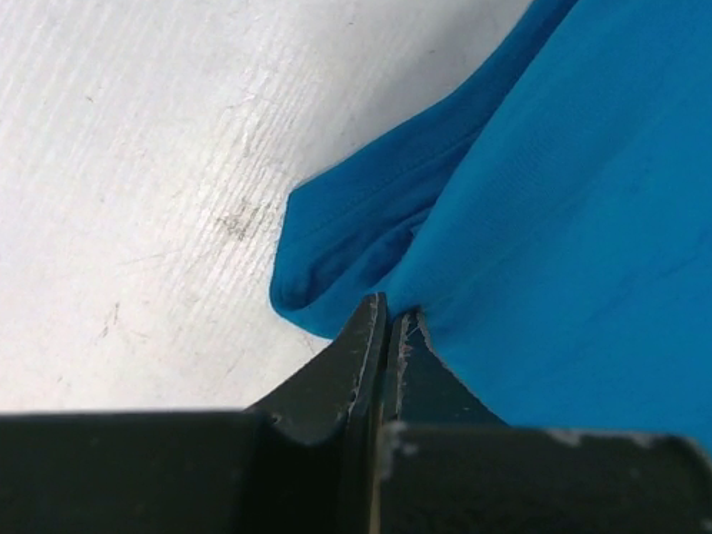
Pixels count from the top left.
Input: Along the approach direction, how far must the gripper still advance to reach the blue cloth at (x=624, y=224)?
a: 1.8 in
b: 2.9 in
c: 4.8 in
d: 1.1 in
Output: a
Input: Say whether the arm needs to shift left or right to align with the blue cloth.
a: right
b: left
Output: a
